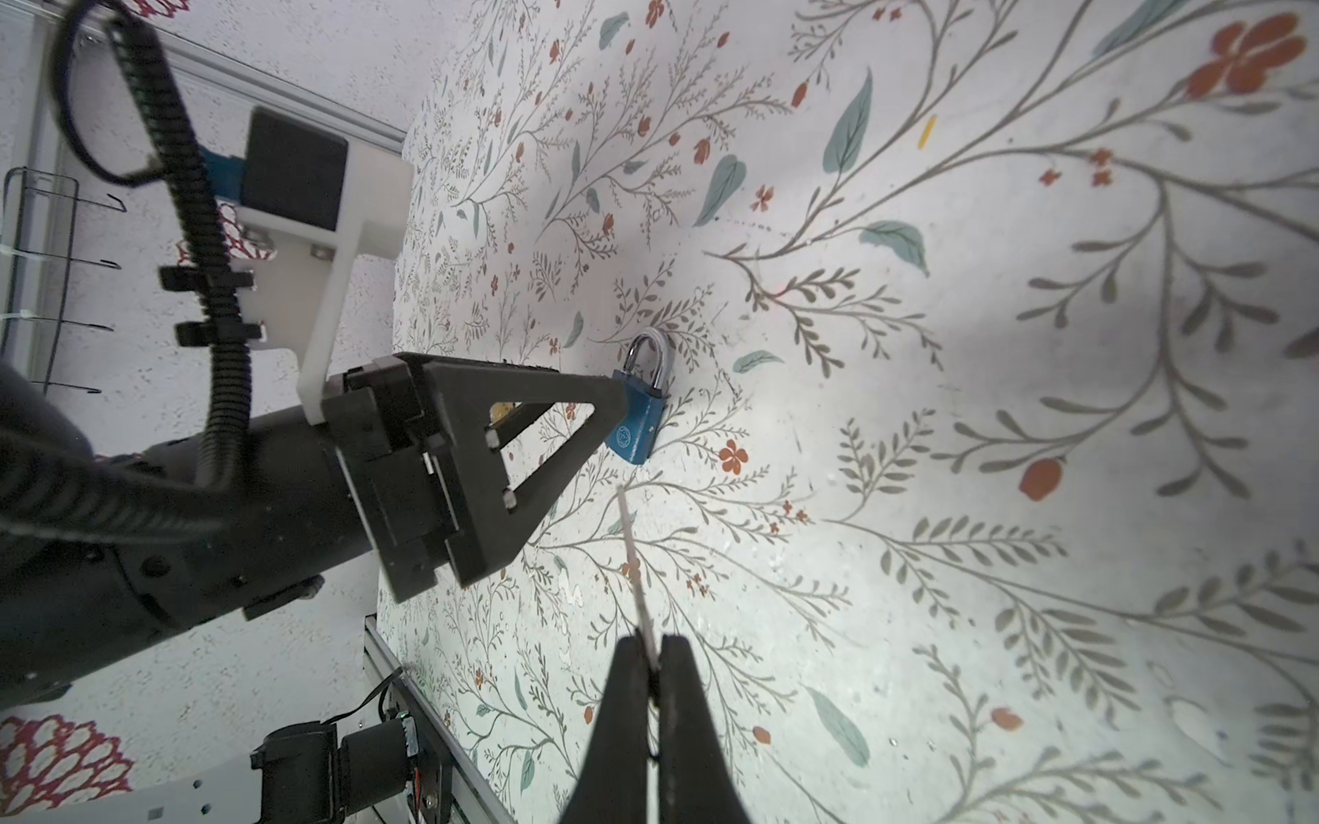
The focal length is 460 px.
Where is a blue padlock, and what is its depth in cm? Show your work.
Pixel: (634, 436)
Opposite edges: (633, 463), (644, 332)
Size in the image = sqrt((644 - 633)^2 + (463 - 332)^2) = 131 px
Real size ≈ 6.6 cm
Distance from the camera = focal length * real size / size in the image = 460 * 6.6 / 131 = 23.2 cm
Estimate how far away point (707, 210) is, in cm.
21.8
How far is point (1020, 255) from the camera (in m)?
0.127
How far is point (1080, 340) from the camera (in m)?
0.116
